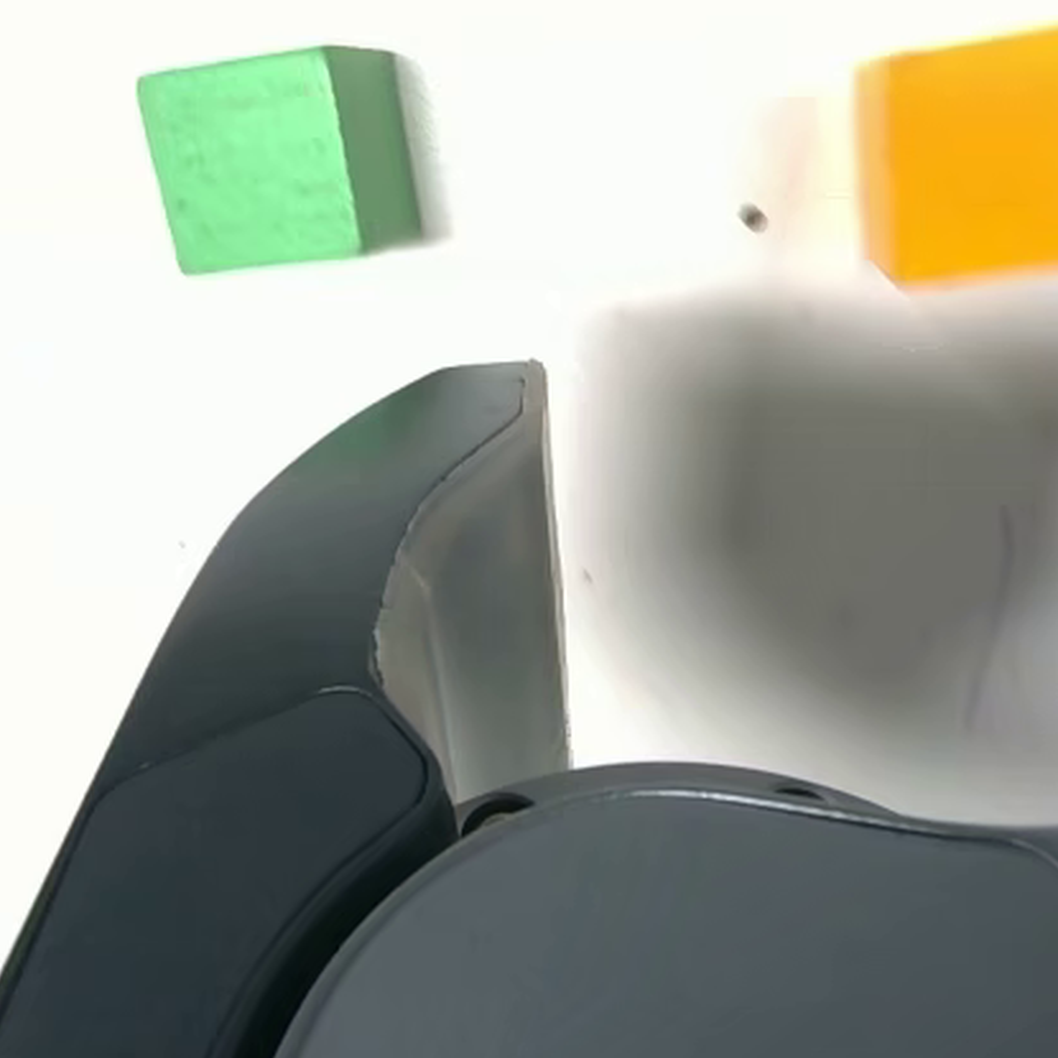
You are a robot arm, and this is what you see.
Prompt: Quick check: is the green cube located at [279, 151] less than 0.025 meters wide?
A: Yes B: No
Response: B

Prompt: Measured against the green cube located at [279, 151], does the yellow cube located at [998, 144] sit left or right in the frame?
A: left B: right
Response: B

